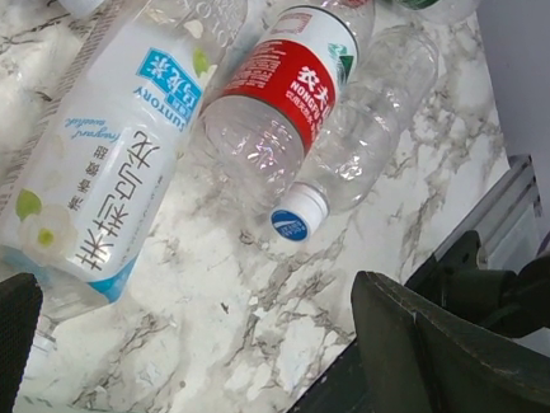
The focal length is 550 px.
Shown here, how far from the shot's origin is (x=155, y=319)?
0.30 m

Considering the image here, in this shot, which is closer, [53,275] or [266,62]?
[53,275]

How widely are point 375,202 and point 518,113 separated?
1.216ft

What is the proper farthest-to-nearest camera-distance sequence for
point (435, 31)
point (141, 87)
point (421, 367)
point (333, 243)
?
point (435, 31), point (333, 243), point (141, 87), point (421, 367)

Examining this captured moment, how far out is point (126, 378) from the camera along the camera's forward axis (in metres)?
0.28

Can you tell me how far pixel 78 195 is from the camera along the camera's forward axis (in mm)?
204

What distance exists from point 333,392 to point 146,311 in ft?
0.61

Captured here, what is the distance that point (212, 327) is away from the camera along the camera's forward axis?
330 mm

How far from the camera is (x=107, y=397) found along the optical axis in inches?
10.69

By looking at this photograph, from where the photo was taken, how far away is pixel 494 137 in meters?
0.70

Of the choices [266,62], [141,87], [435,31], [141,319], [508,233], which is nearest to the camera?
[141,87]

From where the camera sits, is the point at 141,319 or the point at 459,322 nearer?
the point at 459,322

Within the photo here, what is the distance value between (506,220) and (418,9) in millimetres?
312

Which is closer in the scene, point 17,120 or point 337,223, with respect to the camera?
point 17,120

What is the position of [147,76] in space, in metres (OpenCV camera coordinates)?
(-0.054, -0.055, 0.230)

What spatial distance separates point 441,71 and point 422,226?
0.569 ft

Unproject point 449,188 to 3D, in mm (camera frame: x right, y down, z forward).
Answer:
(179, -18, 594)

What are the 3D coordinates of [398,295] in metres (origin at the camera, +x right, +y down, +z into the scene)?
(0.027, 0.020, 0.125)

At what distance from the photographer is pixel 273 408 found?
1.202ft

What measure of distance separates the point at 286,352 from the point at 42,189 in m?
0.23

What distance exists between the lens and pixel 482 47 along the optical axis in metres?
0.69

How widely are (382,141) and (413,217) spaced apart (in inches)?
7.01

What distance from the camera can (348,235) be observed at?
446mm
